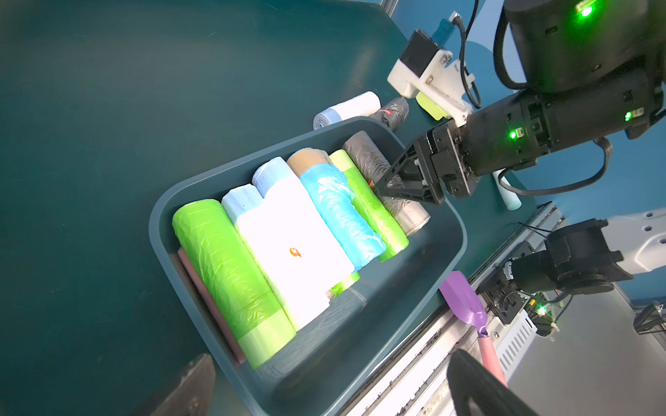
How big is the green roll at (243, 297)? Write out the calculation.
True size: about 14.3 cm
Edge pixels: (190, 203), (275, 353)
Apparent size = sqrt((275 - 190)^2 + (353 - 203)^2) = 172 px
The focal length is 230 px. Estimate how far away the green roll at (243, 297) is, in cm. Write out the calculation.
Depth = focal length * true size / apparent size = 230 * 14.3 / 172 = 19.1 cm
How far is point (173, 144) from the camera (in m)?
0.314
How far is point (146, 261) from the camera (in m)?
0.255
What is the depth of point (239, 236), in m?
0.223
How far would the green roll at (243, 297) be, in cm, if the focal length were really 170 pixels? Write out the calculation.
Depth = focal length * true size / apparent size = 170 * 14.3 / 172 = 14.1 cm
